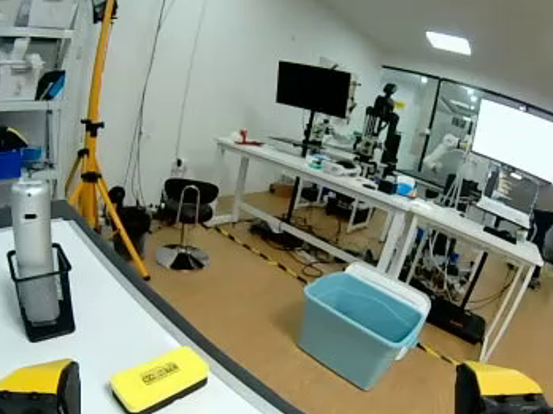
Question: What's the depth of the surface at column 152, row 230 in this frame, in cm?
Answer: Roughly 254.6cm.

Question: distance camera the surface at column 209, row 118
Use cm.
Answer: It's about 313.1cm away.

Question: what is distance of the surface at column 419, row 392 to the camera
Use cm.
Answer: Roughly 134.0cm.

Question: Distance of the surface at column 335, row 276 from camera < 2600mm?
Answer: Yes.

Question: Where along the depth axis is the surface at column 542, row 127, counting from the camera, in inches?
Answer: It's about 57.4in away.

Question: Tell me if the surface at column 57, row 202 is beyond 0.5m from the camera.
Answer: Yes.

